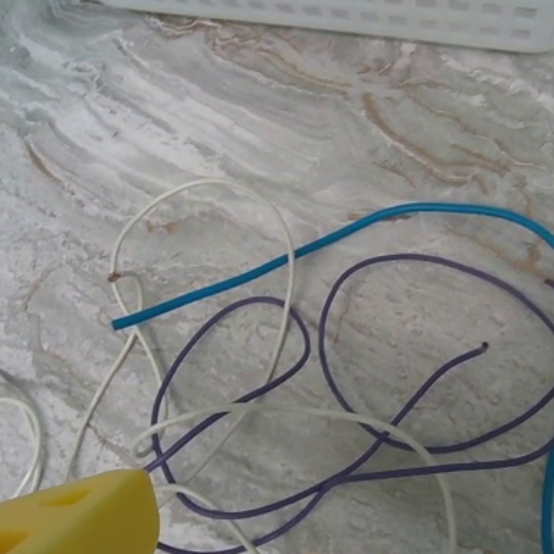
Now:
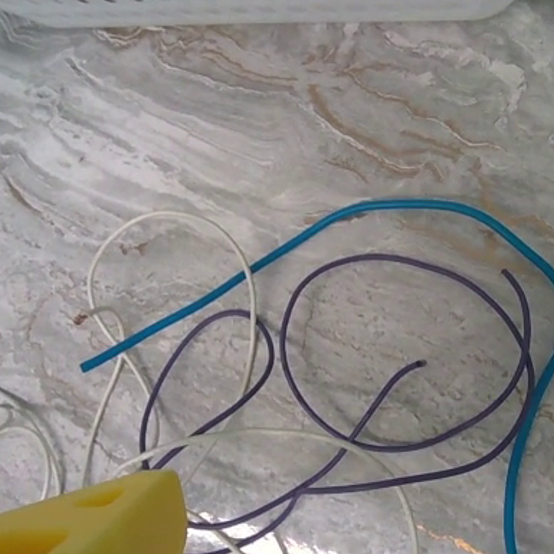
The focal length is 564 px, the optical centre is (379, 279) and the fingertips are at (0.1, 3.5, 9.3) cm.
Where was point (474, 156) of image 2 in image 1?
[520, 174]
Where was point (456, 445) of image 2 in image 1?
[491, 450]
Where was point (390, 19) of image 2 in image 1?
[452, 41]
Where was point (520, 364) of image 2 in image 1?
out of view
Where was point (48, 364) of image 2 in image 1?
[45, 338]
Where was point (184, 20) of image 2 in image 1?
[248, 15]
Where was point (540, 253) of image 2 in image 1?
out of view
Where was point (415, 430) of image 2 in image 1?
[448, 433]
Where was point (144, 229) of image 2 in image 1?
[175, 208]
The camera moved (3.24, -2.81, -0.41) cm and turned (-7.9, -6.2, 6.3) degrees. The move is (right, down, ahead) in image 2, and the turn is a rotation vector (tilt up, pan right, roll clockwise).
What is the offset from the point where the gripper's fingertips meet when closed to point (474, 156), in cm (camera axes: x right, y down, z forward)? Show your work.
In image 1: (520, 174)
Lens distortion: small
Without the rotation = (520, 174) rotated by (7.9, 6.2, -6.3) degrees = (576, 66)
Shift in x = 576 - 474 = 102 px
Pixels from centre = 576 - 379 = 197 px
Depth = (focal length * move right - pixels from centre * move ahead) / shift = (564 * 3.24 - 197 * (-0.41)) / 102 = (1827.36 - (-80.77)) / 102 = 1908.13 / 102 = 18.7 cm
Right of the camera = (x - centre x) * depth / focal length = (474 - 379) * 18.7 / 564 = 3.1 cm
Down from the camera = (y - centre y) * depth / focal length = (156 - 279) * 18.7 / 564 = -4.1 cm
Offset = (right, down, depth) - fingertips = (3.1, -4.1, 18.7) - (0.1, 3.5, 9.3) = (3.0, -7.6, 9.4) cm
Between the fingers? no
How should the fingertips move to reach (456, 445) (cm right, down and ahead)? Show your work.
In image 1: (491, 450)
Lens distortion: small
Without the rotation = (491, 450) rotated by (7.9, 6.2, -6.3) degrees = (566, 355)
Shift in x = 566 - 456 = 110 px
Pixels from centre = 566 - 379 = 187 px
Depth = (focal length * move right - pixels from centre * move ahead) / shift = (564 * 3.24 - 187 * (-0.41)) / 110 = (1827.36 - (-76.67)) / 110 = 1904.03 / 110 = 17.3 cm
Right of the camera = (x - centre x) * depth / focal length = (456 - 379) * 17.3 / 564 = 2.4 cm
Down from the camera = (y - centre y) * depth / focal length = (445 - 279) * 17.3 / 564 = 5.1 cm
Offset = (right, down, depth) - fingertips = (2.4, 5.1, 17.3) - (0.1, 3.5, 9.3) = (2.3, 1.6, 8.0) cm
Between the fingers? no
